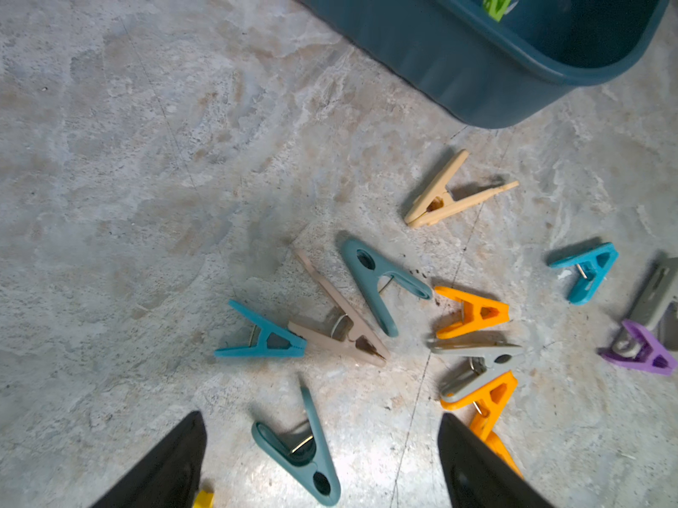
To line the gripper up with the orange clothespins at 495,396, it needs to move ten centimetres to the right.
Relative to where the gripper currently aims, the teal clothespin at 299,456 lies one centimetre to the left and seven centimetres down.
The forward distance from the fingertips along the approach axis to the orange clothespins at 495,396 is six centimetres.
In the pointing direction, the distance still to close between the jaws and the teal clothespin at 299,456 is three centimetres.
